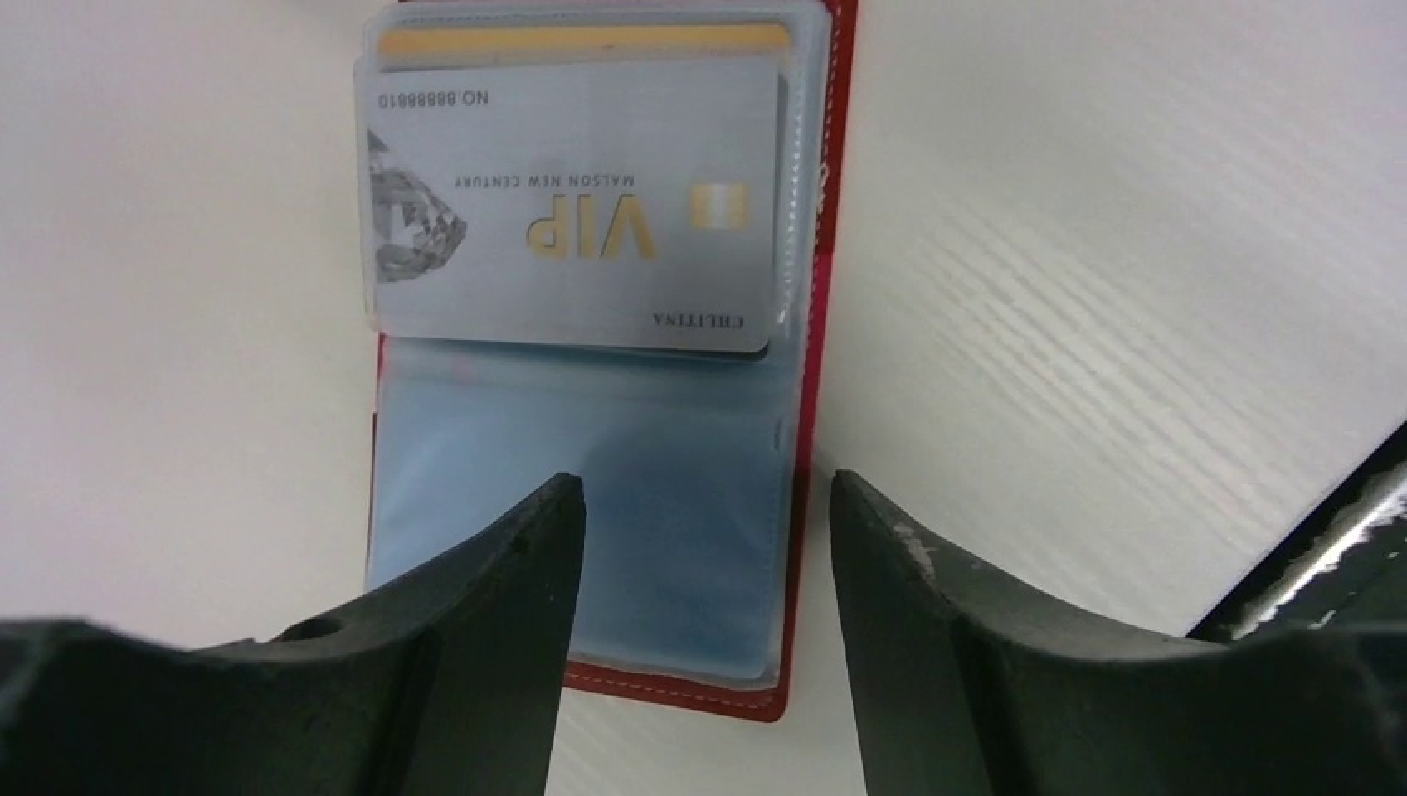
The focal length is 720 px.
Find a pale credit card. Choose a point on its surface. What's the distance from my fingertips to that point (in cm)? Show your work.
Where the fingertips would meet: pixel (705, 490), depth ≈ 14.9 cm
Pale credit card: pixel (569, 203), depth ≈ 14.1 cm
Ahead = object depth − fingertip depth = 14.1 − 14.9 = -0.8 cm
Right of the fingertips ≈ -2.7 cm
Down from the fingertips ≈ -5.7 cm
Total distance = √(ahead² + right² + down²) = √((-0.8)² + (-2.7)² + (-5.7)²) = 6.4 cm
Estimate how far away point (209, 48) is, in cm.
17.8
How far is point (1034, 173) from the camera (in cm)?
14.1
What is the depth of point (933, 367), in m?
0.147
